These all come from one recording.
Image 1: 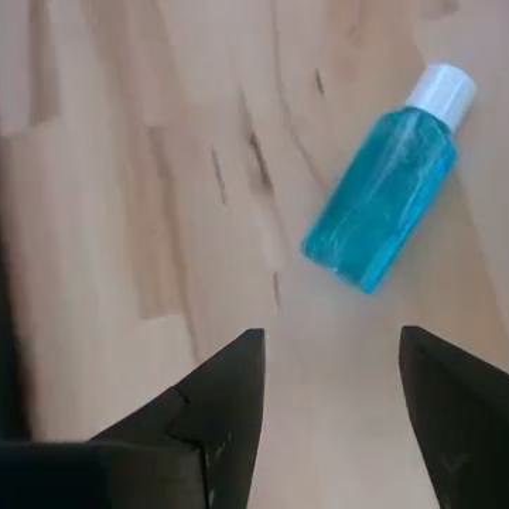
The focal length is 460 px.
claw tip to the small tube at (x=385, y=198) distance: 7.9 centimeters
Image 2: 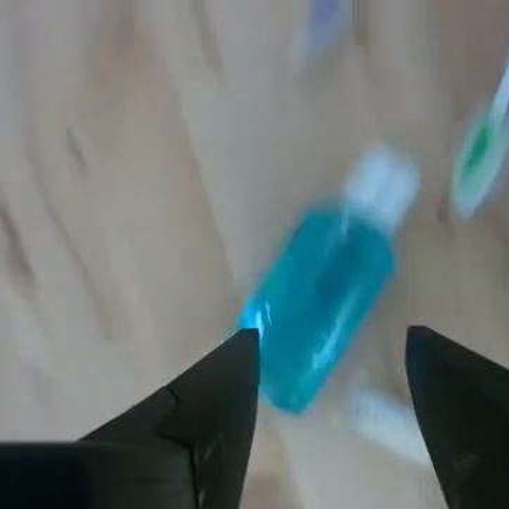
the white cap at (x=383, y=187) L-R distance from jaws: right 2.1 centimeters
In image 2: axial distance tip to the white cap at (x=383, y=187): 6.7 centimeters
